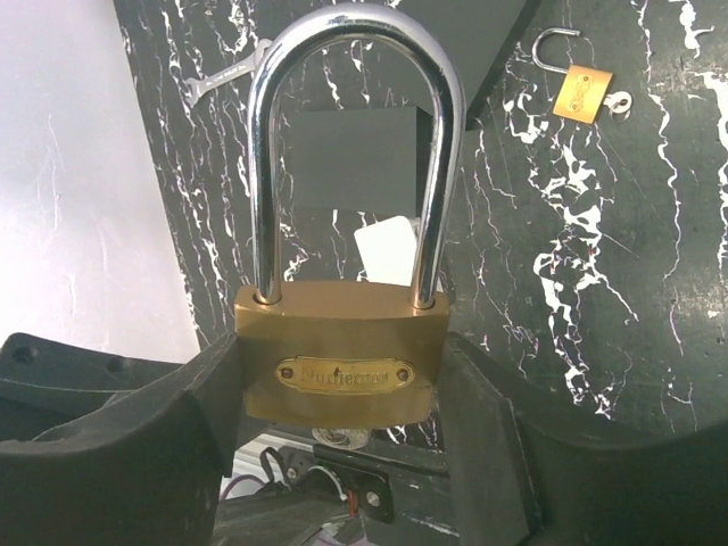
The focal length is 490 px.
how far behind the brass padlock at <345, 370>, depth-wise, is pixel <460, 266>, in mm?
About 338mm.
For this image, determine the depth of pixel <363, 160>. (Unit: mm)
About 483mm.
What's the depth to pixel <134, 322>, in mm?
About 786mm.
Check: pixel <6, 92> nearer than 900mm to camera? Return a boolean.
True
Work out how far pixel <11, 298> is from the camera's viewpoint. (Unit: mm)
About 654mm.
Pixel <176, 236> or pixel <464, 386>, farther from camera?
Pixel <176, 236>.
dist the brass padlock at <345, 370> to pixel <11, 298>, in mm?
About 703mm.
